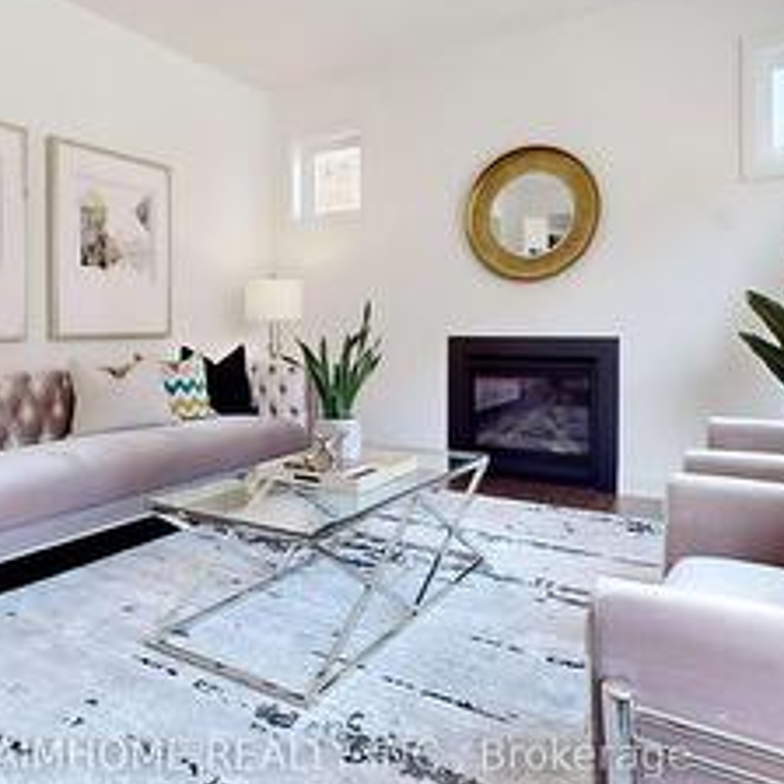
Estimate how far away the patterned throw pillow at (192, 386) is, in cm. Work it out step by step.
Edge pixels: (182, 356), (192, 420)
Real size ≈ 32.2 cm
Size in the image = √((192 − 182)² + (420 − 356)²) = 65 px
Focal length ≈ 710 px
Distance from the camera = focal length × real size ÷ size in the image = 710 × 32.2 ÷ 65 = 351.7 cm
